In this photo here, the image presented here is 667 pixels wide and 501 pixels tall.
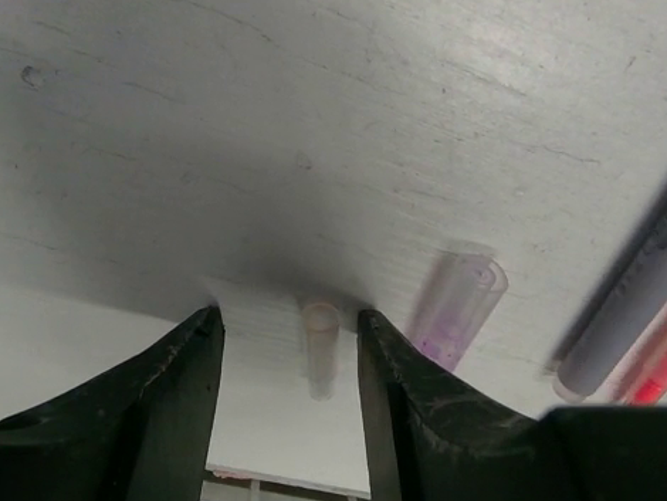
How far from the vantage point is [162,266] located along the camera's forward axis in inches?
5.34

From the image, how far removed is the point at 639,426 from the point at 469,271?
0.327ft

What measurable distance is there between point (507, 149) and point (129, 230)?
0.086 meters

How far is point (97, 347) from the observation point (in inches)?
6.15

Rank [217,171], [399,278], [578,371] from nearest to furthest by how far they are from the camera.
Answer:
1. [217,171]
2. [399,278]
3. [578,371]

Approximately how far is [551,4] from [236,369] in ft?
0.400

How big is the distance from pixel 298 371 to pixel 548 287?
0.240 ft

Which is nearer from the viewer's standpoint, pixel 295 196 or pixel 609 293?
pixel 295 196

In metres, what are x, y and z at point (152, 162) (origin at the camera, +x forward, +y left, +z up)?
(0.116, 0.038, 0.019)

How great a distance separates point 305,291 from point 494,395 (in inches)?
2.95

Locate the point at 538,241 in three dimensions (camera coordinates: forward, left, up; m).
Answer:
(0.134, -0.048, 0.002)

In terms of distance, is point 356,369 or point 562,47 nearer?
point 562,47

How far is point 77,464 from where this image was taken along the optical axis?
0.061m

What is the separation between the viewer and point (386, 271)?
13.9 cm

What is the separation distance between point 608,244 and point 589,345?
0.034 meters

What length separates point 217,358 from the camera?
0.149 metres

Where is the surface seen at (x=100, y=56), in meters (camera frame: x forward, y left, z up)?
(0.101, 0.043, 0.036)

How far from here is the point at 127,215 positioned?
0.410ft

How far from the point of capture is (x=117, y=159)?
115mm

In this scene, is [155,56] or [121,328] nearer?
[155,56]

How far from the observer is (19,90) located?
104 millimetres

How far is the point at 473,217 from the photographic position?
0.128 meters

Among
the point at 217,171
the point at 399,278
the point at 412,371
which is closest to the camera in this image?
the point at 412,371
